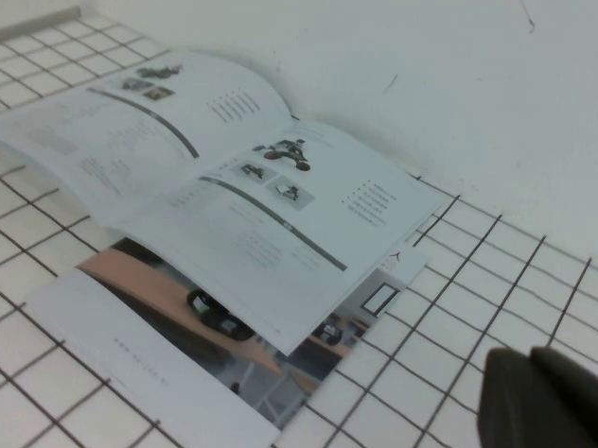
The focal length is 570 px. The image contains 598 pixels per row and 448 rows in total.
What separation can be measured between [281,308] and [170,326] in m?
0.09

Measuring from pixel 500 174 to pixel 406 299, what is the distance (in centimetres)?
18.9

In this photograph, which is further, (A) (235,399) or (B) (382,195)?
(B) (382,195)

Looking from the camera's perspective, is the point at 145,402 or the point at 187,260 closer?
the point at 145,402

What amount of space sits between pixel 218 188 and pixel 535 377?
477 millimetres

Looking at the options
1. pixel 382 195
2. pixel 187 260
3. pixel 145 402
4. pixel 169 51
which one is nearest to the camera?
pixel 145 402

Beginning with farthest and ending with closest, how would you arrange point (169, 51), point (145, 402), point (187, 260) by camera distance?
point (169, 51)
point (187, 260)
point (145, 402)

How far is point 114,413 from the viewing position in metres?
0.38

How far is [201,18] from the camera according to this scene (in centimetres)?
73.2

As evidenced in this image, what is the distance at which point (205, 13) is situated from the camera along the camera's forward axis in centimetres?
72.3

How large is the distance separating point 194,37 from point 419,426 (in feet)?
1.85

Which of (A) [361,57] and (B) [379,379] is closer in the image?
(B) [379,379]

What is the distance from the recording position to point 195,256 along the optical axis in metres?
0.48

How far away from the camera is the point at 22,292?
17.56 inches

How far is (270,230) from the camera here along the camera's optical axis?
525 millimetres

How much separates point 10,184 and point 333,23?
0.36 m

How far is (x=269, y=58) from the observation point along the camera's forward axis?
70.0 centimetres

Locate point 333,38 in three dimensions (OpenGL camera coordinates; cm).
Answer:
(3.8, 20.3, -63.4)

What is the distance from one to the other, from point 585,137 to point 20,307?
0.50 meters

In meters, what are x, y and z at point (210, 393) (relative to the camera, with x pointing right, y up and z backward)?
(-0.062, -0.119, -0.401)

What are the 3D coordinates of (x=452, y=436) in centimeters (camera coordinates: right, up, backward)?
(10.9, -15.1, -40.8)

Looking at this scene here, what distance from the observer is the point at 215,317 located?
45.1 centimetres

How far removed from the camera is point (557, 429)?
0.283 feet
